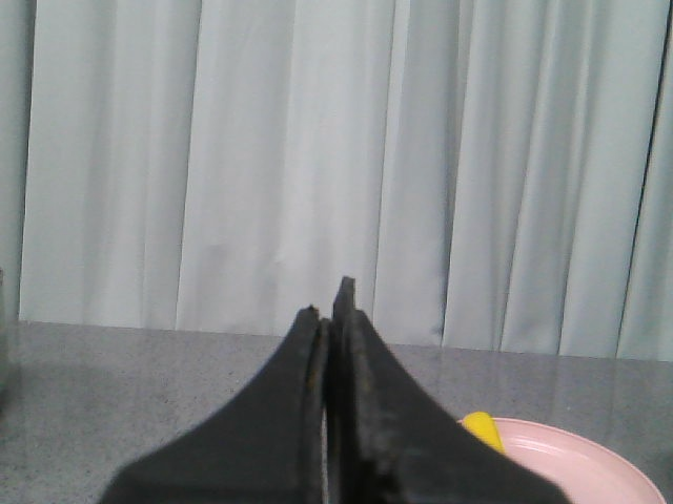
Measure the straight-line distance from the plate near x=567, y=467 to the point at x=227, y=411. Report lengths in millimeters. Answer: Approximately 515 millimeters.
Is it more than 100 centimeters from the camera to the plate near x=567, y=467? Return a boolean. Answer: False
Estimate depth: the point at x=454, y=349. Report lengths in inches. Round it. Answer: Approximately 33 inches.
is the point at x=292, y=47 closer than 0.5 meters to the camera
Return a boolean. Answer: False
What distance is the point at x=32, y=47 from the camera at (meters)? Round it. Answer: Approximately 0.78 meters.
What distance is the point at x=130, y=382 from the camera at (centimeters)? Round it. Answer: Approximately 64 centimeters.
